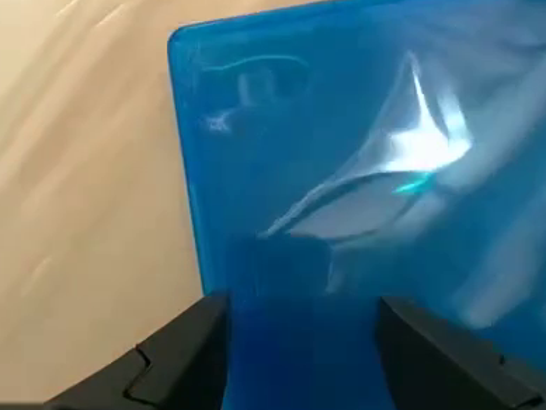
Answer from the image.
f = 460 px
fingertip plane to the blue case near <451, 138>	20 millimeters.
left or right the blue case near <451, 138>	Right.
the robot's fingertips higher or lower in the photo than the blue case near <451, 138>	Lower.
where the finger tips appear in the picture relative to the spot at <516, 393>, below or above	Above.
